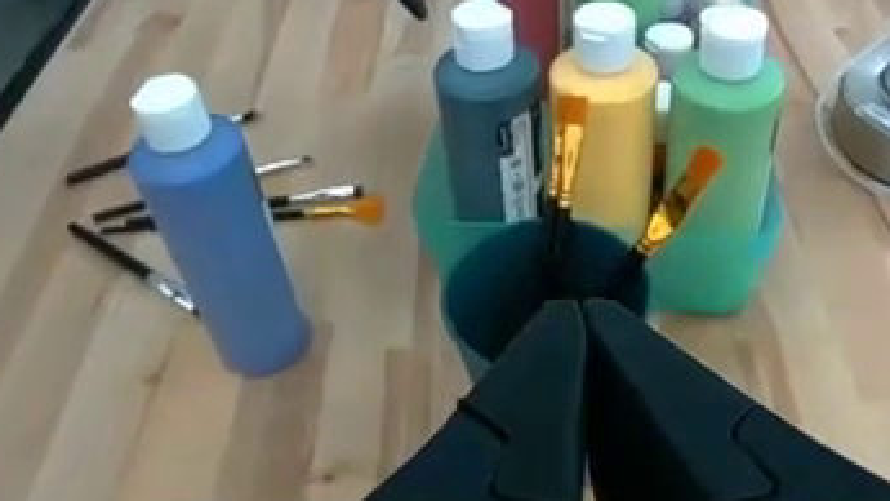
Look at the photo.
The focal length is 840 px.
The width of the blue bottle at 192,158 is 4.5 cm.
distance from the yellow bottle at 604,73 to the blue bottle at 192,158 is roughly 17.9 cm
